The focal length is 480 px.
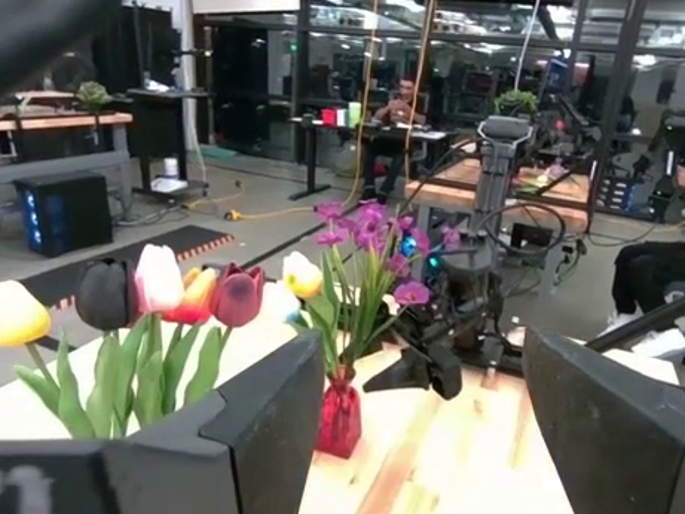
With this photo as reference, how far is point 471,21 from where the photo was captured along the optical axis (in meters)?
4.389

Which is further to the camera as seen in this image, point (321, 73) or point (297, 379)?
point (321, 73)

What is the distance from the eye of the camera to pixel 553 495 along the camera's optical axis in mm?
559

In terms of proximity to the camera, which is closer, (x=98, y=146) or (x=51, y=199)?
(x=51, y=199)

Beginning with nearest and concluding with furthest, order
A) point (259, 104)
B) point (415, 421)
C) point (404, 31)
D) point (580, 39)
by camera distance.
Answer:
point (415, 421), point (580, 39), point (404, 31), point (259, 104)

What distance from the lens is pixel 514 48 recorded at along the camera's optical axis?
14.059 feet

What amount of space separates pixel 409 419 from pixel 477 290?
0.221 meters

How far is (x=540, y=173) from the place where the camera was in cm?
235.9

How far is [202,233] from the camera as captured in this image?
3.773 meters

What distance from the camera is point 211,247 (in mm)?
3525

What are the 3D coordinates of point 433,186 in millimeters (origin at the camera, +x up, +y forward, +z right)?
(323, 2193, 419)

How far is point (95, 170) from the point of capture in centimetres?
351.3

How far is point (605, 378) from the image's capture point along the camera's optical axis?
7.3 cm

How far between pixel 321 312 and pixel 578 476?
17.84 inches

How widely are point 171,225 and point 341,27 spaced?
104.40 inches

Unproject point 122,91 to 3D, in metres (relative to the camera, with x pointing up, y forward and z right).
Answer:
(1.304, 3.961, -1.723)

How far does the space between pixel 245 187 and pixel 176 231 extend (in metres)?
1.430

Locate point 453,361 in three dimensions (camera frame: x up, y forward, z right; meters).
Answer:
(-0.123, 0.553, 0.131)

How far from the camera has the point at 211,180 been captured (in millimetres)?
5219

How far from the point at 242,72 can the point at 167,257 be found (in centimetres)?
554.2

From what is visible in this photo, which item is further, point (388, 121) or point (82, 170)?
point (388, 121)

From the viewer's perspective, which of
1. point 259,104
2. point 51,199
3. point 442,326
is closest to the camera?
point 442,326

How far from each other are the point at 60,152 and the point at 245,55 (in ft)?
8.442
